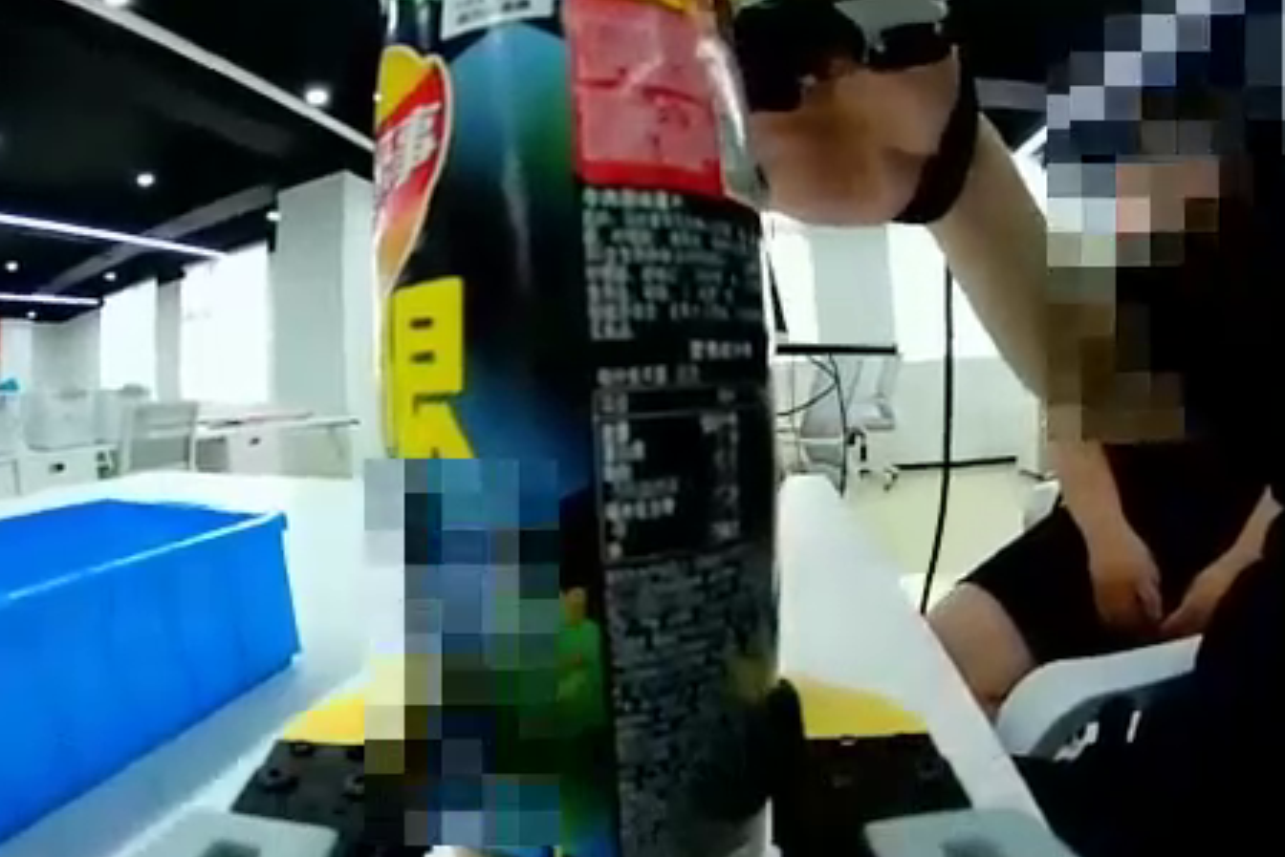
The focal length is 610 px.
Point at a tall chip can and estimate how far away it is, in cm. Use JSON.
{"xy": [572, 310], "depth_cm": 6.9}
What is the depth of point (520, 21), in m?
0.068
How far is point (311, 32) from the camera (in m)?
2.599
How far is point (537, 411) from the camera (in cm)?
6.9
